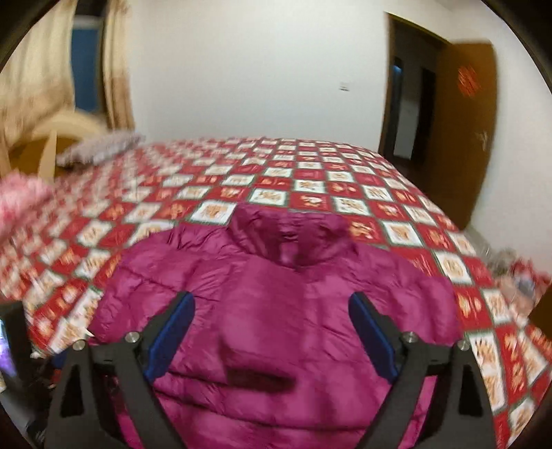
Operator: How far is the surface at (358, 88) from where the picture was taken (m)? Roughly is fine. Tell me briefly.
Robot: Approximately 1.6 meters.
Operator: Out of the surface at (417, 154) and the surface at (123, 124), which one is the farther away? Answer in a sentence.
Robot: The surface at (417, 154), it's more distant.
Operator: What's the z-distance of the surface at (234, 116) from the camera (m)? Roughly is fine. Tell me briefly.
Robot: 1.8 meters, roughly.
Operator: please estimate depth for the surface at (314, 120)
[m] Roughly is fine. Tell me briefly.
Robot: Roughly 1.8 meters from the viewpoint.
